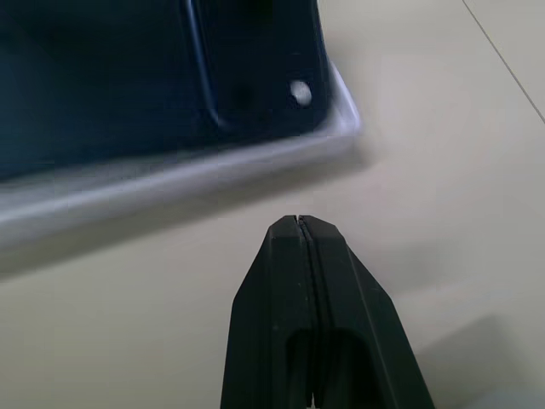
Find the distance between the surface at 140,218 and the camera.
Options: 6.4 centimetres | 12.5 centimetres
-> 12.5 centimetres
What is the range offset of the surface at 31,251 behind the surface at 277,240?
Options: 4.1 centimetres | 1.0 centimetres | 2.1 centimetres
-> 4.1 centimetres
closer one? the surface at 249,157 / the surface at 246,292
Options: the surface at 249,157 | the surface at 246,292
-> the surface at 246,292
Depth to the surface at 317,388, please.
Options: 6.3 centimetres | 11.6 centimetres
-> 6.3 centimetres
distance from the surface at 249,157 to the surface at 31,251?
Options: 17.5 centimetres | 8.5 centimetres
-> 8.5 centimetres
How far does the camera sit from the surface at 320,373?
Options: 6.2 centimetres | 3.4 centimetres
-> 6.2 centimetres
